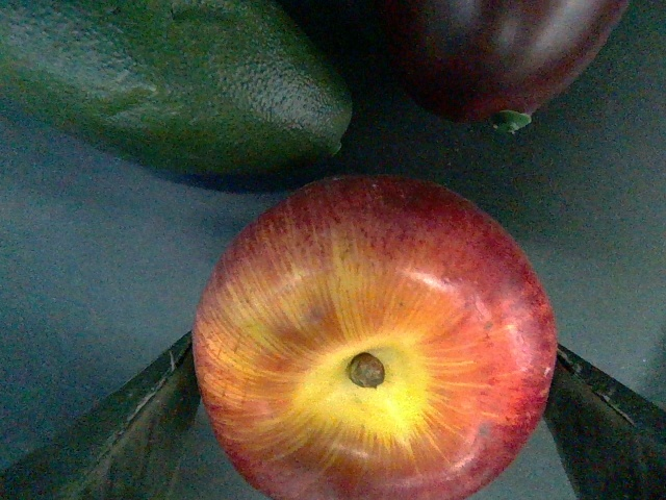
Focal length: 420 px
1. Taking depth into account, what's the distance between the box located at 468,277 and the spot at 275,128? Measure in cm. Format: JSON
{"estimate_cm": null}
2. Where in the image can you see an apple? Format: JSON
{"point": [369, 345]}
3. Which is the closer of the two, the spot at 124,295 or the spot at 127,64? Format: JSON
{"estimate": "spot at 127,64"}
